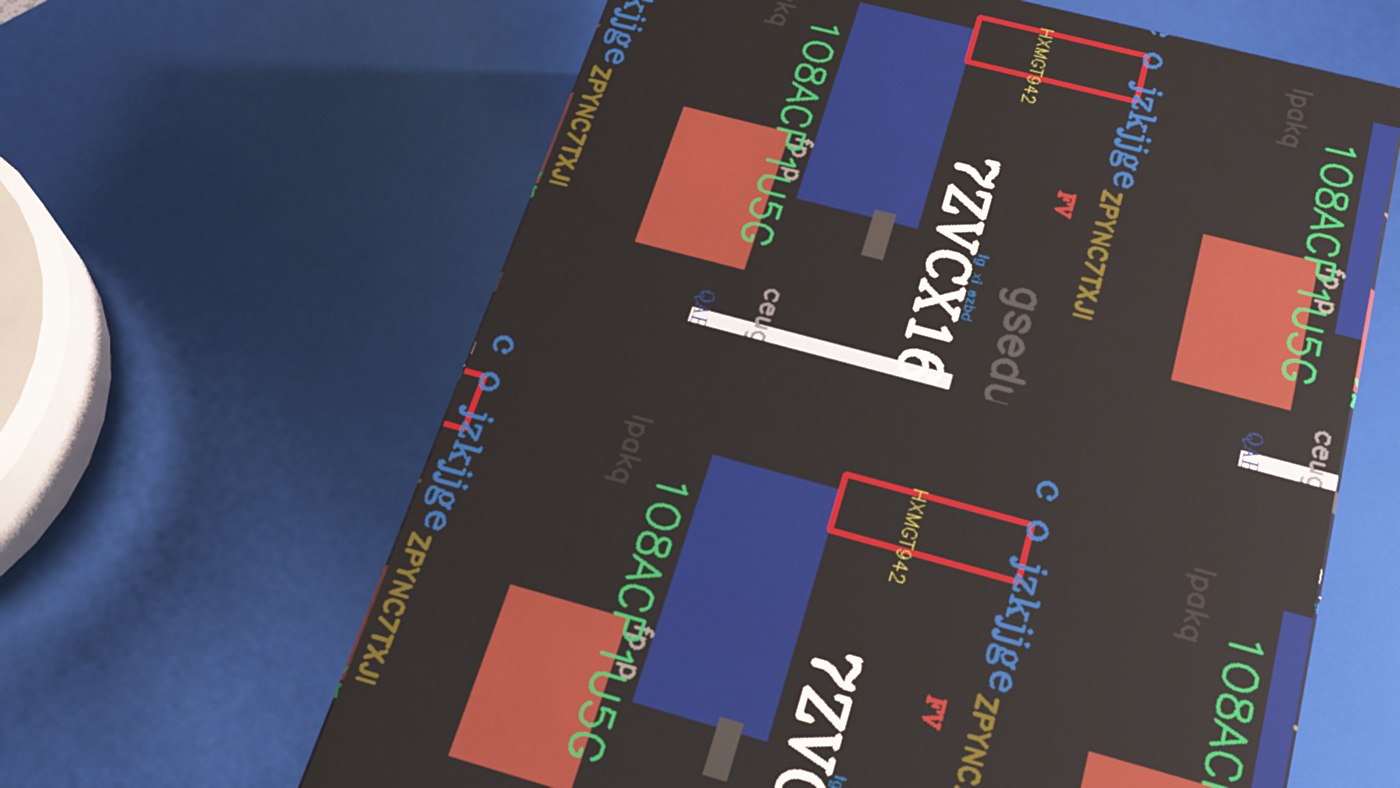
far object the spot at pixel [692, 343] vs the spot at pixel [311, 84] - The spot at pixel [311, 84].
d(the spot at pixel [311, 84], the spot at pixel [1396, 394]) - 10.2 inches.
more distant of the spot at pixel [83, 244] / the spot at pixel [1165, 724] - The spot at pixel [83, 244].
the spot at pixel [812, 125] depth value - 14.1 inches.
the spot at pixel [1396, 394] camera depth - 15.7 inches.
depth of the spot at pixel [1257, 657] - 12.3 inches.
